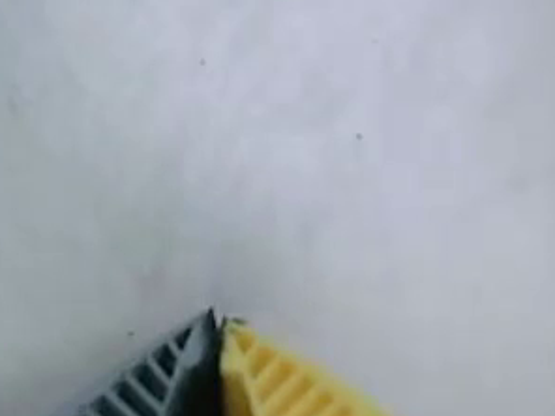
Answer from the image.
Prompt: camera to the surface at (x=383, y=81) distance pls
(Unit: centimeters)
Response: 15.2 centimetres

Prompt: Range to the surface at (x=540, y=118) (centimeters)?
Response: 15.0 centimetres

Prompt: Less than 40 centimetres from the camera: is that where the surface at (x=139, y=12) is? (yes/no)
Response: yes

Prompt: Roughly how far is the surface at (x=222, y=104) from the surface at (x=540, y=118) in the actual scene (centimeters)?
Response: 5.7 centimetres

